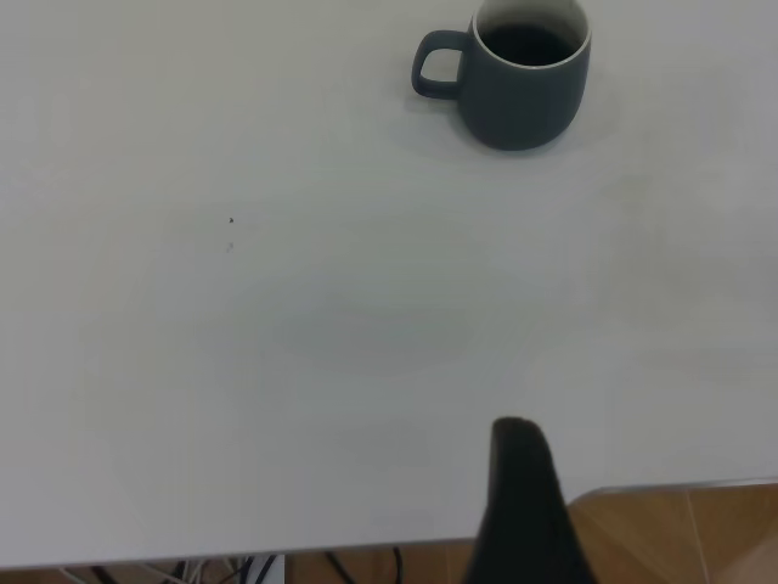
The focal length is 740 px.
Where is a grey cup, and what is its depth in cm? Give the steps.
Location: (523, 85)
Endpoints: (411, 76), (586, 76)
Size in pixels = 586 - 411 = 175 px
Real size ≈ 13.5 cm
Depth = focal length * real size / size in pixels = 740 * 13.5 / 175 = 57.1 cm
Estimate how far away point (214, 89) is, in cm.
62.1
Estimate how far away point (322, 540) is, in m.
0.459
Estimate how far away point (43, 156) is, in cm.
59.6
